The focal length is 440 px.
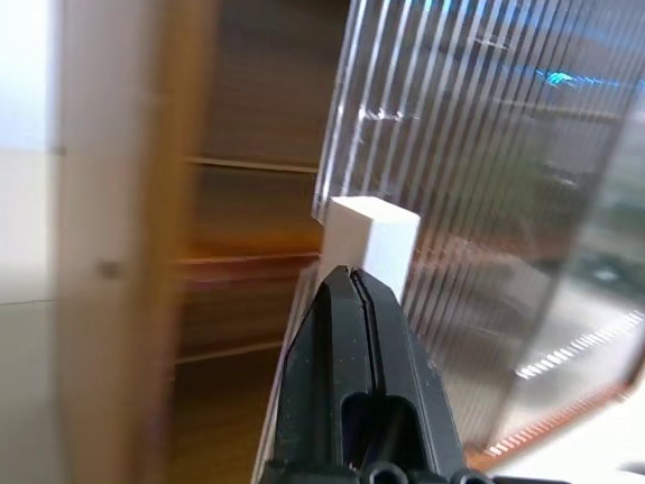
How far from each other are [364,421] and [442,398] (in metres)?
0.01

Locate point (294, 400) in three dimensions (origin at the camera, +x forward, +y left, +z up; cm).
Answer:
(6.8, 0.4, -2.4)

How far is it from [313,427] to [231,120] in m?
0.09

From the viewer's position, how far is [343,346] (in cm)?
7.3

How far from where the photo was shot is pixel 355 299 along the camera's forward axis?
0.09m

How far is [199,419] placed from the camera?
0.471ft

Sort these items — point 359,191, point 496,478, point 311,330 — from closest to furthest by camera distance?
point 496,478 → point 311,330 → point 359,191

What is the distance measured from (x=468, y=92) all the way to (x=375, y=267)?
2.61 inches

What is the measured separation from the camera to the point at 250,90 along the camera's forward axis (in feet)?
0.42

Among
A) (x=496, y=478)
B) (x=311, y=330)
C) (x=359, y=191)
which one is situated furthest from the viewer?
(x=359, y=191)

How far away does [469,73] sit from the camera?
134mm

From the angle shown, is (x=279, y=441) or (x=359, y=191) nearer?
(x=279, y=441)

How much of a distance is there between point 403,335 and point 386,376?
0.01m

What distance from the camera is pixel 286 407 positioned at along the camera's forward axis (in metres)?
0.07

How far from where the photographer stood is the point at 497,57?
0.14 m

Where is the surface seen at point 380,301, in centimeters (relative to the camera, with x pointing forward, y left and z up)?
(8.7, -1.1, -1.2)

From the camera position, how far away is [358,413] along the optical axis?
6.8 centimetres

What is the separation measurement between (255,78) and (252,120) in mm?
12

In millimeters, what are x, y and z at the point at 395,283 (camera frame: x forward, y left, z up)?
(117, -19, -11)

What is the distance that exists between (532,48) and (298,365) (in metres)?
0.14

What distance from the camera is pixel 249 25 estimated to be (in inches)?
4.83

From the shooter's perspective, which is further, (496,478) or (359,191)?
(359,191)
